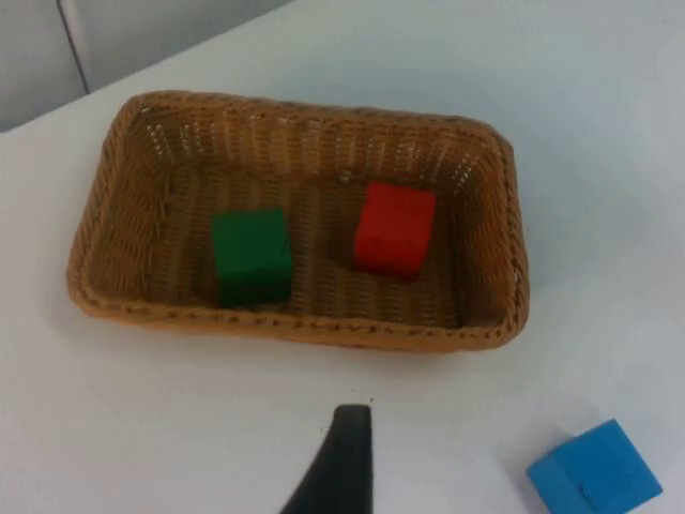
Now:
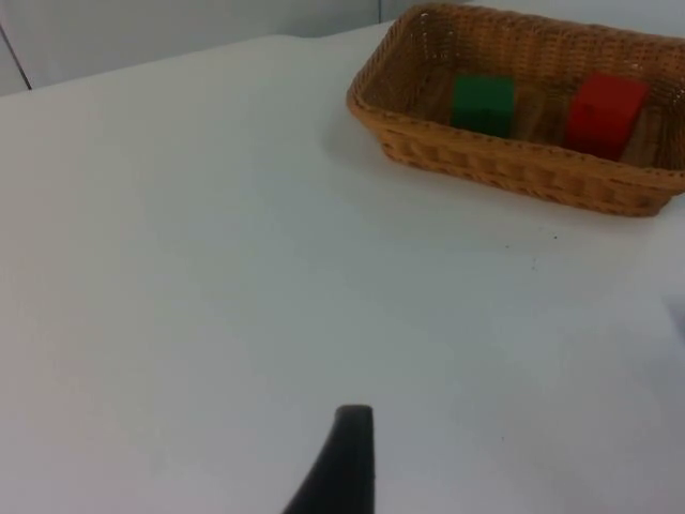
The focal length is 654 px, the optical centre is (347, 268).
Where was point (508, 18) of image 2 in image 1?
[256, 109]
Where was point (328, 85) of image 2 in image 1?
[33, 213]
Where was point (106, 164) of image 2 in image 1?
out of view
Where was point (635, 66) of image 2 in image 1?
[411, 150]
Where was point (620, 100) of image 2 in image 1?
[409, 224]
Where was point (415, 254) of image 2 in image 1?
[212, 477]
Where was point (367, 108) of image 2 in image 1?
[101, 303]
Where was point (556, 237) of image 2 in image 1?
[371, 400]
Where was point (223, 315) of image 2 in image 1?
out of view
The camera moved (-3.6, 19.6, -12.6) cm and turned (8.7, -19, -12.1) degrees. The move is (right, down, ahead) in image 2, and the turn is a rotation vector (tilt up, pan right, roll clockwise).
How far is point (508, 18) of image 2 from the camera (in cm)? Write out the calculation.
Match in image 1: (256, 109)
Lens distortion: small
With the camera's turn undone = (256, 109) rotated by (-8.7, 19, 12.1) degrees = (498, 217)
Parallax in y = 217 - 18 = 199 px
Pixels from centre = 217 - 268 = -51 px
Depth = (focal length × move down - pixels from centre × move ahead) / parallax = (654 × 19.6 - (-51) × (-12.6)) / 199 = (12818.4 - 642.6) / 199 = 12175.8 / 199 = 61.2 cm
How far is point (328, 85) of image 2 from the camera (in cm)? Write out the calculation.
Match in image 1: (33, 213)
Lens distortion: small
With the camera's turn undone = (33, 213) rotated by (-8.7, 19, 12.1) degrees = (277, 276)
Parallax in y = 276 - 85 = 191 px
Pixels from centre = 276 - 268 = 8 px
Depth = (focal length × move down - pixels from centre × move ahead) / parallax = (654 × 19.6 - 8 × (-12.6)) / 191 = (12818.4 - (-100.8)) / 191 = 12919.2 / 191 = 67.6 cm
